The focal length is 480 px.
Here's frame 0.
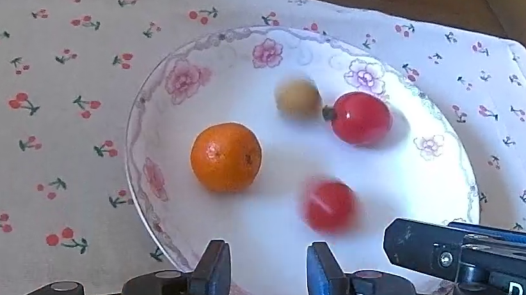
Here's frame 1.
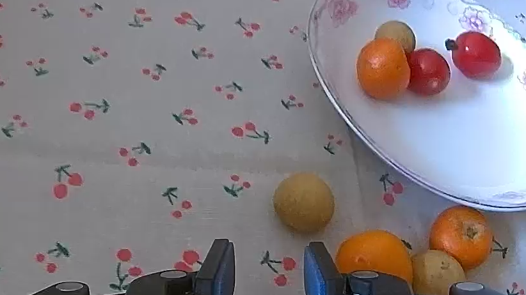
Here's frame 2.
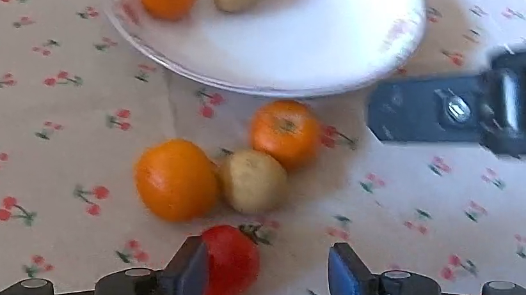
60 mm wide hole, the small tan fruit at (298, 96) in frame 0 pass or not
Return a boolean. True
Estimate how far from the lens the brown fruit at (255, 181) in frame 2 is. Around 199 mm.
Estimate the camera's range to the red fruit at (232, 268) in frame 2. I'd estimate 179 mm.
